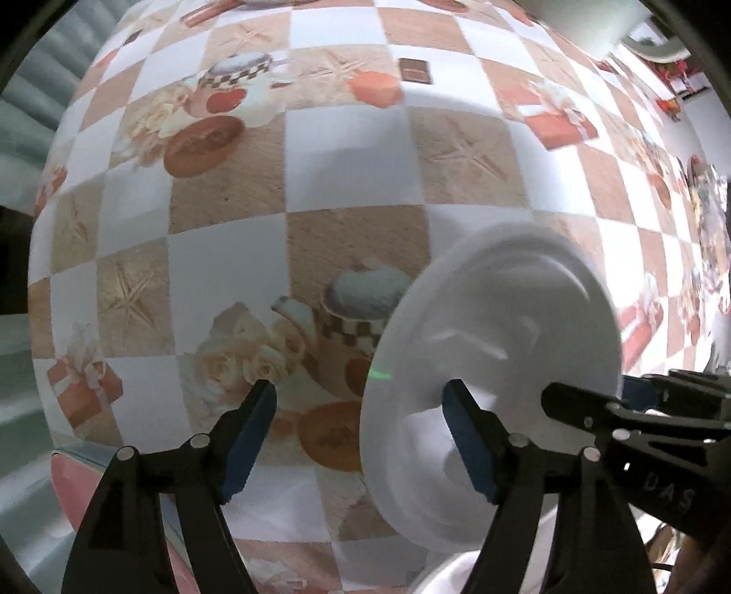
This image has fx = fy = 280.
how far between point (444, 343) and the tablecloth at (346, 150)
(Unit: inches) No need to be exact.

~4 in.

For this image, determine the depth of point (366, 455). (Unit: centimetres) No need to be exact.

~10 cm.

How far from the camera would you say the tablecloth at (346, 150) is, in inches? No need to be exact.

~5 in.

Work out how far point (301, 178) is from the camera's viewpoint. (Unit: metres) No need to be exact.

~0.13 m.

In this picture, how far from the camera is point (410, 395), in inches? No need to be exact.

~5 in.

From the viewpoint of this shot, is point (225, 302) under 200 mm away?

Yes.

